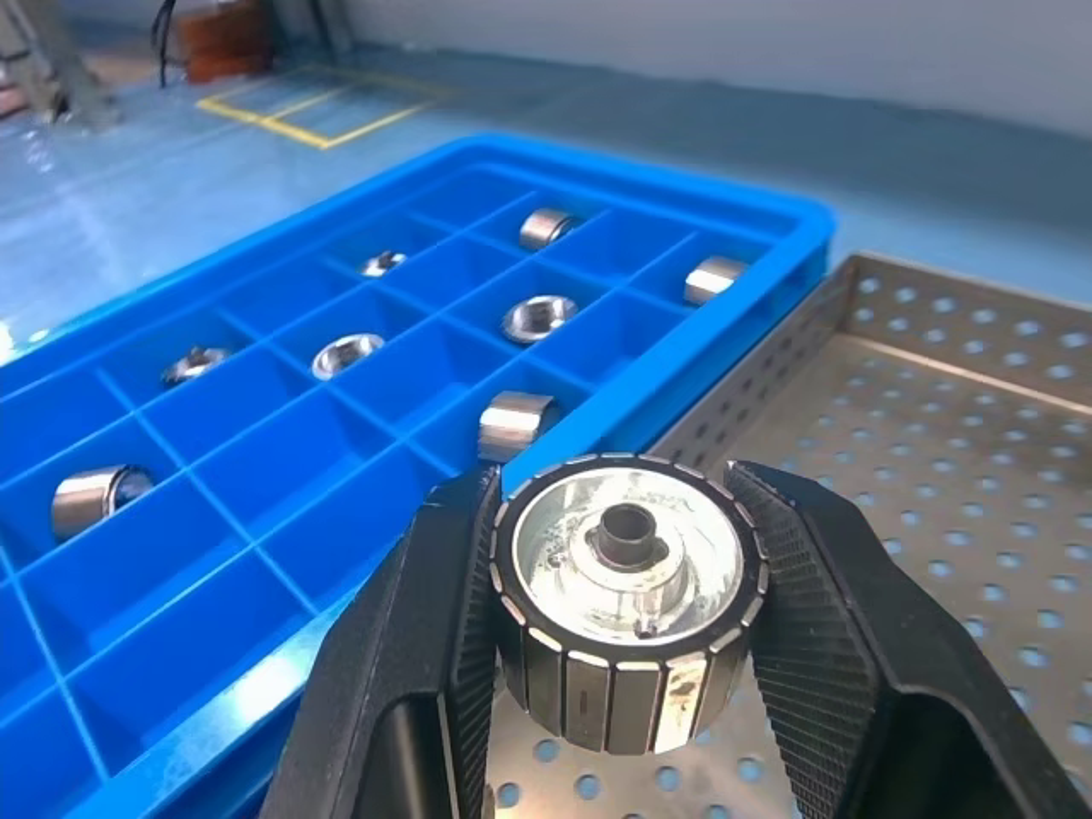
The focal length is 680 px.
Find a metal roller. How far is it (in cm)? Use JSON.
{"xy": [517, 418], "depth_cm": 24.7}
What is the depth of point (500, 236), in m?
0.368
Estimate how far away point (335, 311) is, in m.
0.319
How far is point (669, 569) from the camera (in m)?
0.078
